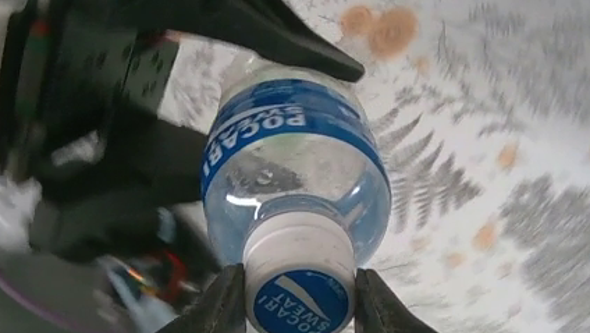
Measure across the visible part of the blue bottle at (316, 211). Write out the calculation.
Physical size ≈ 6.2 cm
Edge pixels: (202, 183), (386, 229)
Size in pixels = √((386 − 202)² + (229 − 183)²) = 190 px
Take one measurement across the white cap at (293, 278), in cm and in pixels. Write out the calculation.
Physical size ≈ 2.7 cm
Edge pixels: (245, 278), (354, 278)
Size in pixels = 354 − 245 = 109 px
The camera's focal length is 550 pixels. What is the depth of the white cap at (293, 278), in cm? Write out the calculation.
Depth = focal length × physical size ÷ size in pixels = 550 × 2.7 ÷ 109 = 13.6 cm
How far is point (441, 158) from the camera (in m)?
0.416
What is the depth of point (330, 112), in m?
0.174
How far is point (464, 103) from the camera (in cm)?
41.3
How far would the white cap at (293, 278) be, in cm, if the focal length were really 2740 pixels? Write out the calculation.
Depth = focal length × physical size ÷ size in pixels = 2740 × 2.7 ÷ 109 = 67.9 cm
